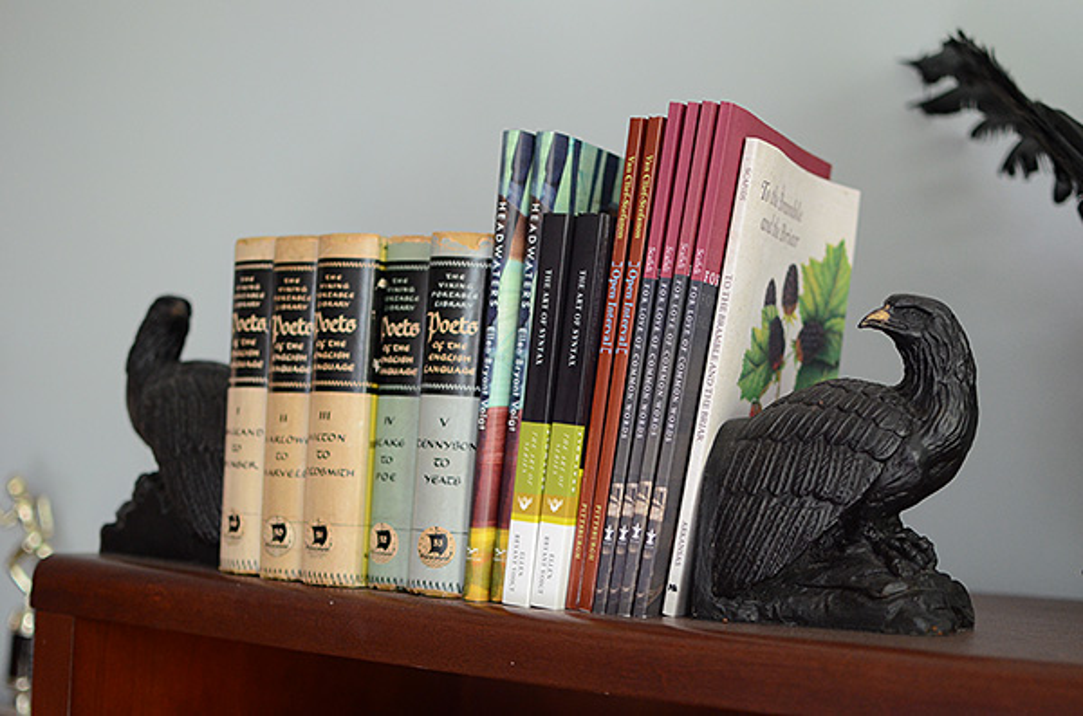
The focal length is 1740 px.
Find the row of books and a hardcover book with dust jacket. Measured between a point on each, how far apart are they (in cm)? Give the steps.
Row of books: pixel (535, 368), depth ≈ 79.2 cm
Hardcover book with dust jacket: pixel (446, 413), depth ≈ 81.0 cm
Gap in the image plane ≈ 4.6 cm
Depth gap = 81.0 − 79.2 = 1.8 cm
Total distance = √(gap in the image plane² + depth gap²) = √(4.6² + 1.8²) = 4.9 cm
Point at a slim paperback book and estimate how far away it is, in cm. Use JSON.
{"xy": [609, 327], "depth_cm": 77.7}
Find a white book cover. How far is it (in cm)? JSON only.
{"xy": [768, 312], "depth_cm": 81.2}
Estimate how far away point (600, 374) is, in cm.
77.7
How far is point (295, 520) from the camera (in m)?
0.846
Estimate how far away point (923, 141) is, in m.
1.002
